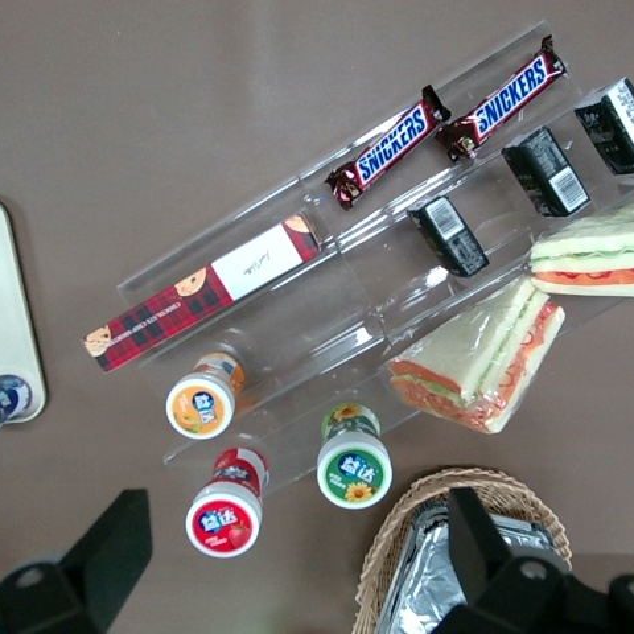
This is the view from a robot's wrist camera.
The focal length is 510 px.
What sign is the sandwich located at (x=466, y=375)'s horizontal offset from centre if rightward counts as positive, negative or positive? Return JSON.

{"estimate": "positive"}

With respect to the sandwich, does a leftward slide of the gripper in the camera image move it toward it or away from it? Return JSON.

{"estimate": "away from it"}

